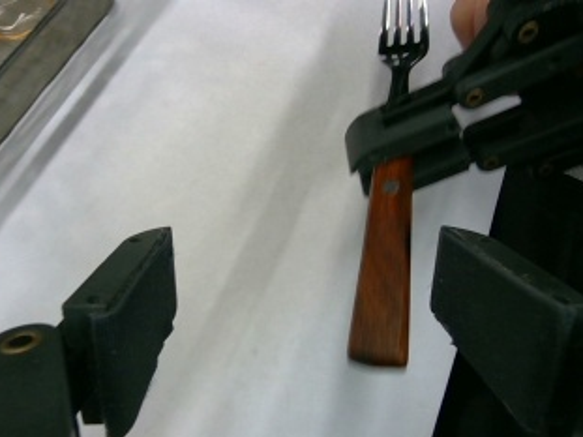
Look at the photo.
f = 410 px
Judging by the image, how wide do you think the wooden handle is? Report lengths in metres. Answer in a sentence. The wooden handle measures 0.014 m across.
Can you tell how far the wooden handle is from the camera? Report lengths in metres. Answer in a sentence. The range from the camera to the wooden handle is 0.119 m.
